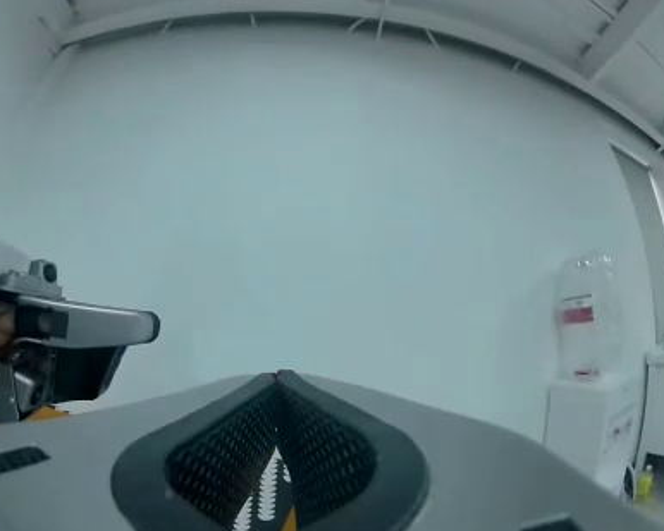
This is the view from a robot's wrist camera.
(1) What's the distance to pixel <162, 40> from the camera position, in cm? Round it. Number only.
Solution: 99
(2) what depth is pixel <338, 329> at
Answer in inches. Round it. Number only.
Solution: 34
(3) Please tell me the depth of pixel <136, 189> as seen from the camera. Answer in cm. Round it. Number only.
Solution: 81
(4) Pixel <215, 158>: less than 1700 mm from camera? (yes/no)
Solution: Yes.
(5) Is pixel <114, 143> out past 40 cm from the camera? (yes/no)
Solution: Yes.
